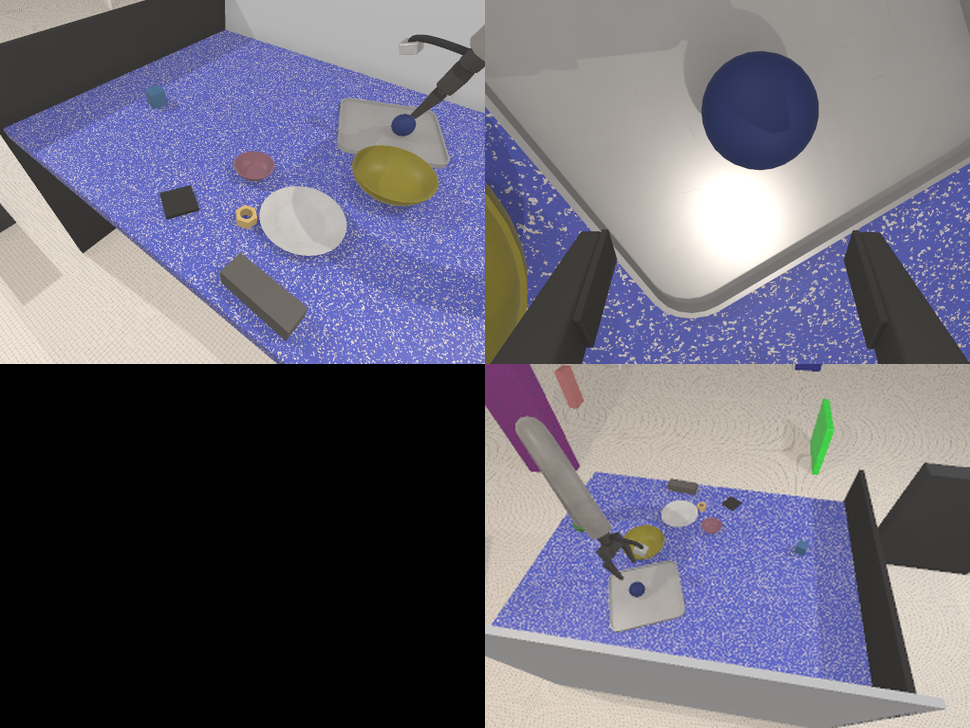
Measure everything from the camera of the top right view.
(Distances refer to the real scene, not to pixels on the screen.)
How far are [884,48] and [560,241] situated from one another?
8.39 inches

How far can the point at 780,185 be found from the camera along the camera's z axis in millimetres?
238

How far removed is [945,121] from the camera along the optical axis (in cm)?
24.0

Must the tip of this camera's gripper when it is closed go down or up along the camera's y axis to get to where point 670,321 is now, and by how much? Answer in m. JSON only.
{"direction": "down", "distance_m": 0.073}

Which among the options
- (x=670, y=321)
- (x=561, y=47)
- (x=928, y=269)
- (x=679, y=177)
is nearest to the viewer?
(x=561, y=47)

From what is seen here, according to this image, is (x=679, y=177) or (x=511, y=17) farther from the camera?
(x=679, y=177)

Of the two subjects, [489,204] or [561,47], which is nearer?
[489,204]

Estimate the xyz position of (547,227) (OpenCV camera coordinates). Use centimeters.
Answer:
(-10.3, 2.6, 22.7)

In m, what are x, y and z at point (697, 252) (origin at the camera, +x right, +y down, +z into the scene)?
(-0.018, 0.043, 0.244)

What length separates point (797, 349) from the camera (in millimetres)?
290

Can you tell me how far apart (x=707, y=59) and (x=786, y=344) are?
20.4cm

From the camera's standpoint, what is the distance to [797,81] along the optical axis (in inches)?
6.65

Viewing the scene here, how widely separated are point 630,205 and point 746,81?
104 mm

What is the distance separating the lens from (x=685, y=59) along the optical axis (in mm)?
204

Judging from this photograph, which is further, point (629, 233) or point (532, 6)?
point (629, 233)

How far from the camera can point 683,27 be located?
0.650 feet

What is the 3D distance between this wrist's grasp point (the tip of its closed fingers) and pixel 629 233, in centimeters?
12.3

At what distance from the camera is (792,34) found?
20.8cm

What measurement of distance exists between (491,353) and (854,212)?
221mm

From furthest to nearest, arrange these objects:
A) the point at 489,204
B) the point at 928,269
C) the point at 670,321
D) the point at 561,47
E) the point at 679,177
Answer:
the point at 928,269
the point at 670,321
the point at 679,177
the point at 561,47
the point at 489,204

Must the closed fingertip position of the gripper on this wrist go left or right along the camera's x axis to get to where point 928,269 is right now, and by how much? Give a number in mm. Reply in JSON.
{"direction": "right", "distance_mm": 143}

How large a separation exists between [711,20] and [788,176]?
0.097m

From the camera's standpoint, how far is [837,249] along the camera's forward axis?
0.867ft

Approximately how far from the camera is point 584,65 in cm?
19.7

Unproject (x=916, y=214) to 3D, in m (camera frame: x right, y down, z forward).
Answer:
(0.125, 0.022, 0.265)

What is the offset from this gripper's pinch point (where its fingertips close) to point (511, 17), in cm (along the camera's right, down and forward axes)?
(-10.1, -9.6, 6.1)

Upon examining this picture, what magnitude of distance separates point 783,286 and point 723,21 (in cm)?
17.0
